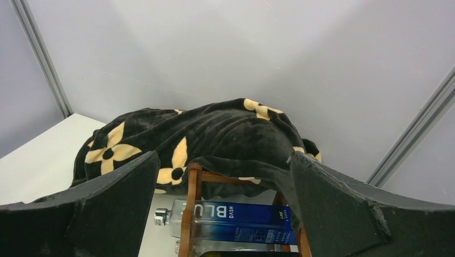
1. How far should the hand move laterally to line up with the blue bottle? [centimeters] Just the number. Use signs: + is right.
0.6
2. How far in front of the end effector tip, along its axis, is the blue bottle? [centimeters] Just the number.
6.7
